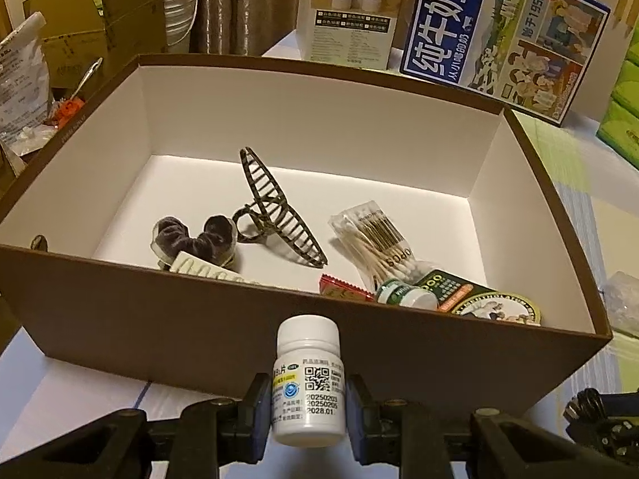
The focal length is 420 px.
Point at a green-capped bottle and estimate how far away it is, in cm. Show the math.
Location: (403, 293)
Endpoints: (378, 290), (436, 299)
Size in the image = √((436 - 378)² + (299 - 290)²) = 59 px
True size ≈ 4.1 cm
Depth = focal length · true size / size in the image = 420 · 4.1 / 59 = 29.2 cm
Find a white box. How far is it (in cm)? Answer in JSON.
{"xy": [353, 8], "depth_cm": 51.1}
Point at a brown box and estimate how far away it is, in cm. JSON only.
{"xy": [206, 329], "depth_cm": 20.0}
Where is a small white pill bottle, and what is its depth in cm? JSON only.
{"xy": [307, 374], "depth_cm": 13.8}
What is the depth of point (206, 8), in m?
1.360
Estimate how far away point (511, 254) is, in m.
0.308
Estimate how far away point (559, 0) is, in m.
0.419
